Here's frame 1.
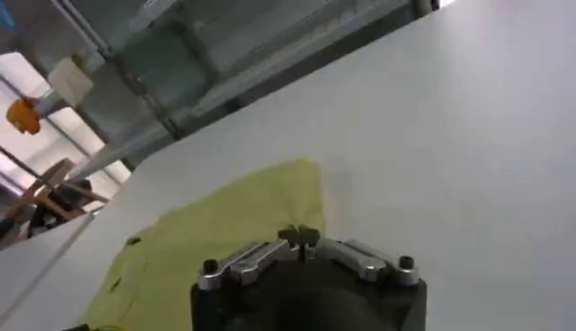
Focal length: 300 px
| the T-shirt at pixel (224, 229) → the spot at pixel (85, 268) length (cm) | 33.5 |
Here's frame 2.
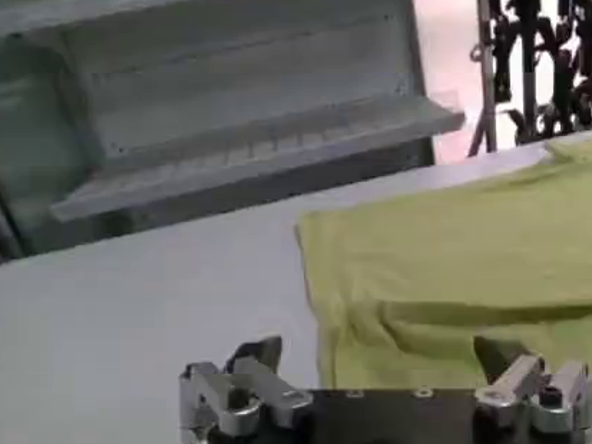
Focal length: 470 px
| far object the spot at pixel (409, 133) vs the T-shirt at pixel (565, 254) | spot at pixel (409, 133) |
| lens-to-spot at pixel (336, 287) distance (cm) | 36.2 |
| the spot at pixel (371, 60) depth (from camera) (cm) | 130.6 |
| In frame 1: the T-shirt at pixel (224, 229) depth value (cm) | 27.8 |
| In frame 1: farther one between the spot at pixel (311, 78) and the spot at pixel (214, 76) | spot at pixel (214, 76) |
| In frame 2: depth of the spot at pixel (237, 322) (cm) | 35.1 |
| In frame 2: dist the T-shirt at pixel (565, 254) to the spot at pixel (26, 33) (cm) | 120.3 |
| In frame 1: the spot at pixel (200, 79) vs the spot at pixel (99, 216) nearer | spot at pixel (99, 216) |
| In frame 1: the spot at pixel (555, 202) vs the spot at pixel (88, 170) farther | spot at pixel (88, 170) |
